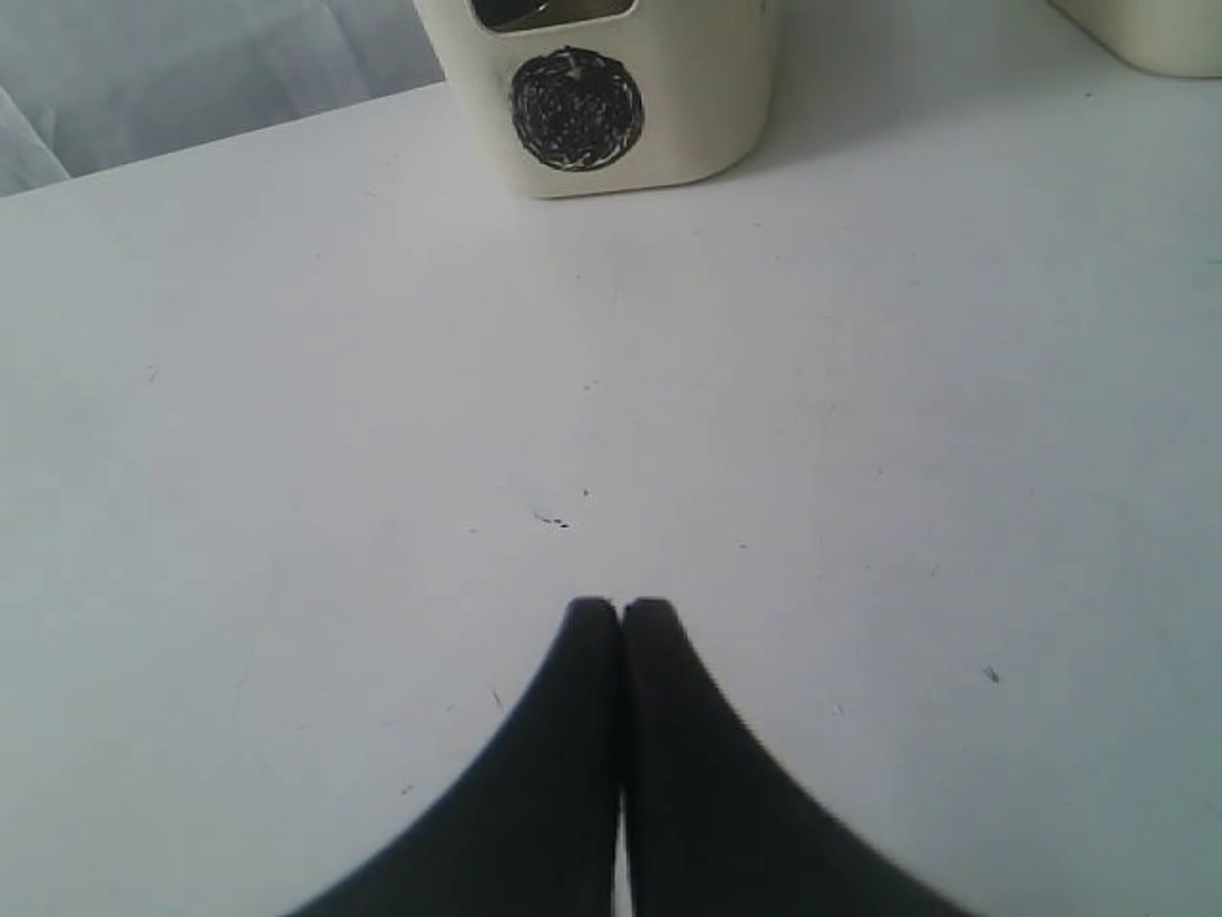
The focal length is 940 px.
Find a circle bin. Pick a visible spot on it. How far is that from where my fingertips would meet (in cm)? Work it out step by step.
Where the fingertips would meet: pixel (620, 666), depth ≈ 12.0 cm
Circle bin: pixel (611, 98), depth ≈ 45.0 cm
Forward = object depth - fingertip depth = 45.0 - 12.0 = 33.0 cm
Right of the fingertips ≈ 0.0 cm
Down from the fingertips ≈ -18.3 cm
Total distance = sqrt(forward^2 + right^2 + down^2) = sqrt(33.0^2 + 0.0^2 + (-18.3)^2) = 37.7 cm
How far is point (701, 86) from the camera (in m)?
0.441
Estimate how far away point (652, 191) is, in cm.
49.1
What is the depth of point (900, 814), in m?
0.226
